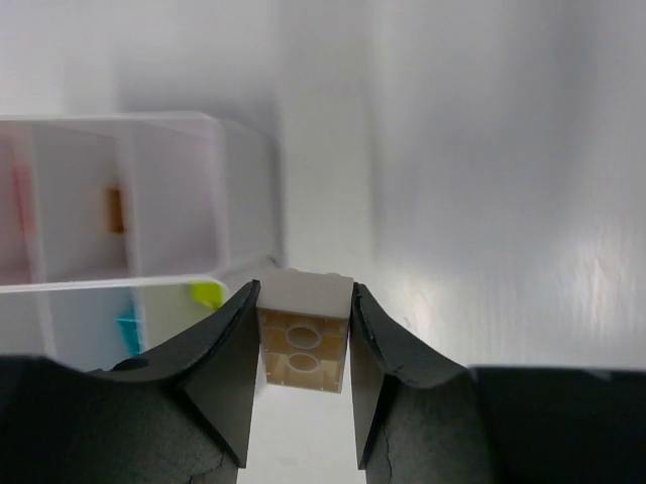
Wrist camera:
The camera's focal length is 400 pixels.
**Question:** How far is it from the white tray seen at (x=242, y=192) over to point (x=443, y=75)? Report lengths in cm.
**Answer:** 14.8 centimeters.

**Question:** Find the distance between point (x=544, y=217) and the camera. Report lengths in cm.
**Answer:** 24.1 centimeters.

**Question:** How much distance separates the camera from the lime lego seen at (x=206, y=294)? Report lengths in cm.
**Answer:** 26.7 centimeters.

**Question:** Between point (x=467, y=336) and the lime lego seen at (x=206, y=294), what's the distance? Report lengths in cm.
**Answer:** 17.8 centimeters.

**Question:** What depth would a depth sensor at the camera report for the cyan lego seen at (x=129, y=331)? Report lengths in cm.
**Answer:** 27.4 centimeters.

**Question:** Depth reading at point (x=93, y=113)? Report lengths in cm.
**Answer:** 35.3 centimeters.

